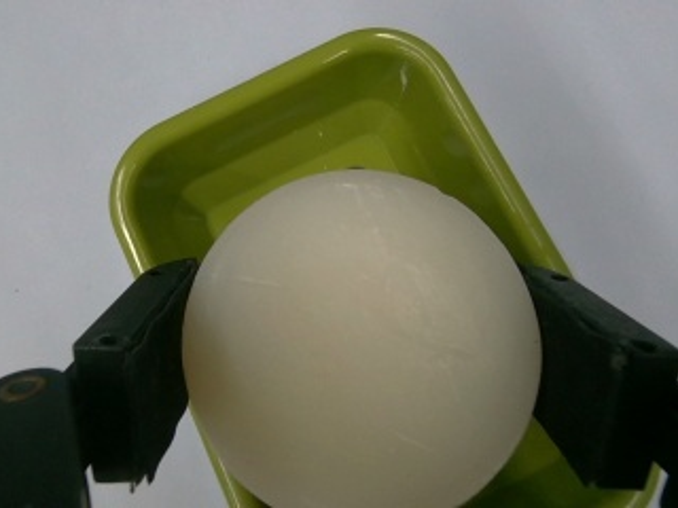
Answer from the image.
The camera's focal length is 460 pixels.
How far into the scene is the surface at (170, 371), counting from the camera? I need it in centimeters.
The surface at (170, 371) sits about 7.4 centimeters away.
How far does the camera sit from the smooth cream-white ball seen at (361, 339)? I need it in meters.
Depth: 0.072 meters.
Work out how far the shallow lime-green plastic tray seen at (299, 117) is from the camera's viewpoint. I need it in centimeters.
Roughly 12.8 centimeters.
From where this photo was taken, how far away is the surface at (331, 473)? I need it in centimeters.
It's 7.3 centimeters away.
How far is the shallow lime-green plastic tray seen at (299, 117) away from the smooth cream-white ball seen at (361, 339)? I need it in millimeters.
Roughly 78 millimeters in a straight line.
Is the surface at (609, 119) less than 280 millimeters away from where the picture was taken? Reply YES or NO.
YES
